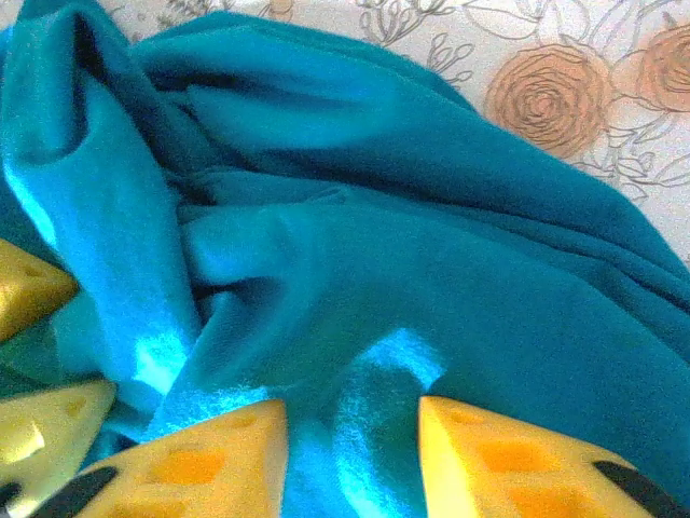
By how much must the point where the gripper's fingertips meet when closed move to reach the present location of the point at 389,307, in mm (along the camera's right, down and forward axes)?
(9, -24, 9)

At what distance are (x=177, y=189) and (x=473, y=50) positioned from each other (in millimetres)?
113

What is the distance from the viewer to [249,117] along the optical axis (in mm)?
139

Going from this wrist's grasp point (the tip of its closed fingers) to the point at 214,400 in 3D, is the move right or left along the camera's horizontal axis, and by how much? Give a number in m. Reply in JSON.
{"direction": "left", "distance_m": 0.031}

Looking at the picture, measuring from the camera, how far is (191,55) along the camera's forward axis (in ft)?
0.462

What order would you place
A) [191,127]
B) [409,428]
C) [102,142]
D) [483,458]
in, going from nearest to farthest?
[483,458] < [409,428] < [102,142] < [191,127]

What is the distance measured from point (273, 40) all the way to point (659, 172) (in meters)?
0.130

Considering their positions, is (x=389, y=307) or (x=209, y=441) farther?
(x=389, y=307)

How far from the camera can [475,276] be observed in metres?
0.106

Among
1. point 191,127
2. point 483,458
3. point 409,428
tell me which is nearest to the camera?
point 483,458

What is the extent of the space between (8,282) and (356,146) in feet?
0.366

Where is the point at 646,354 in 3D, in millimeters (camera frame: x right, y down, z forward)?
(71, 23, 99)

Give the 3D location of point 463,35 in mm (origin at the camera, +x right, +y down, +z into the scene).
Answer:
(40, -78, 146)

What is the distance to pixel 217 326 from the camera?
0.102m

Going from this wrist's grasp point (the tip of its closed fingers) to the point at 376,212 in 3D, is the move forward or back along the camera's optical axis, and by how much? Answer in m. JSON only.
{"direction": "forward", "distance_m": 0.020}

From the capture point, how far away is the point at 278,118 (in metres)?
0.136

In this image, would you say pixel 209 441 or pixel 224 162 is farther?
pixel 224 162

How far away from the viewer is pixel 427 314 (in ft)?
0.332

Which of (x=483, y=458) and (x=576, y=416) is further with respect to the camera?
(x=576, y=416)

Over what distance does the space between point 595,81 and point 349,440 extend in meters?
0.134

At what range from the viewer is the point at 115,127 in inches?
4.66

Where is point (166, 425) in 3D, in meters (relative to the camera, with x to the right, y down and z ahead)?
(-0.042, 0.038, 0.096)

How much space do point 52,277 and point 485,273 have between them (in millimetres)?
132

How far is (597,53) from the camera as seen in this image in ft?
0.442

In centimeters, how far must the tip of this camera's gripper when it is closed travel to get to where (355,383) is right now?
0.8

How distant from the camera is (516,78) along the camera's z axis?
143 millimetres

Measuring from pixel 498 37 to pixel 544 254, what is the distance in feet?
0.255
